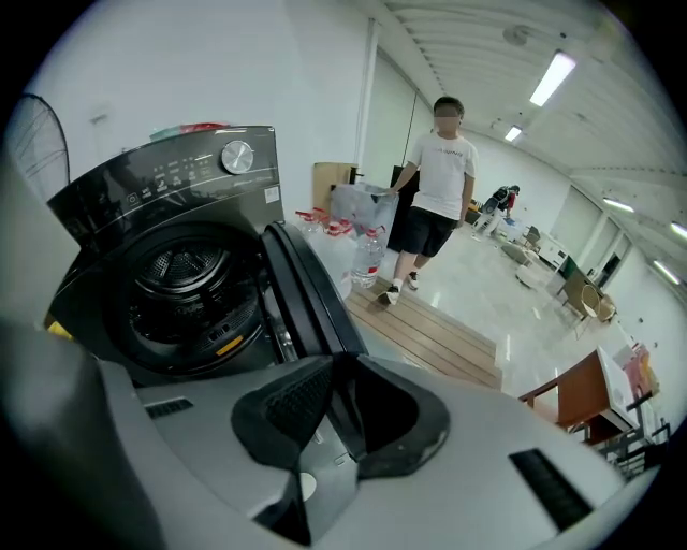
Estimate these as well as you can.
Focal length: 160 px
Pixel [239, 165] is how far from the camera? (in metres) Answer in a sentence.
It's about 0.24 meters away.
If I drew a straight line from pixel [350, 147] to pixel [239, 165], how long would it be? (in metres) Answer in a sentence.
That's roughly 1.53 meters.
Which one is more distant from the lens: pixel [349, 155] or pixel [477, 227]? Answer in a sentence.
It's pixel [477, 227].
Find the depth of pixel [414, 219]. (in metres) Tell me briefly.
Roughly 1.09 meters.
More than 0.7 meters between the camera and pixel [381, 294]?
yes
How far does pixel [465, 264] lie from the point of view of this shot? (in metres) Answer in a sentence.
Pixel [465, 264] sits about 2.02 meters away.
